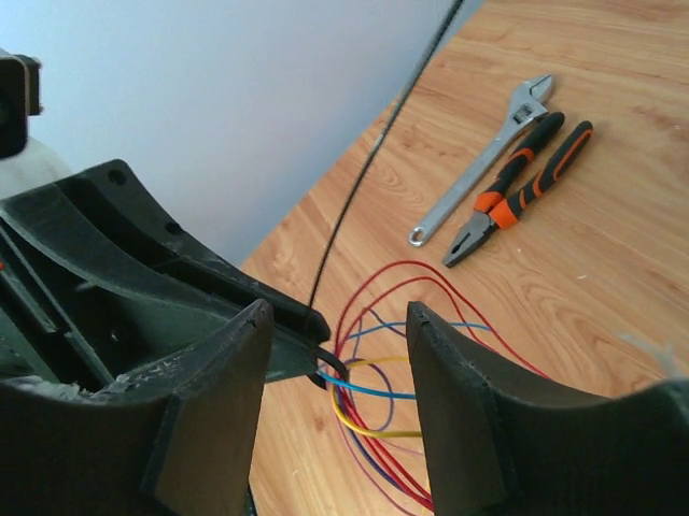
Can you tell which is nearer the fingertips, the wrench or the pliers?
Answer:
The pliers.
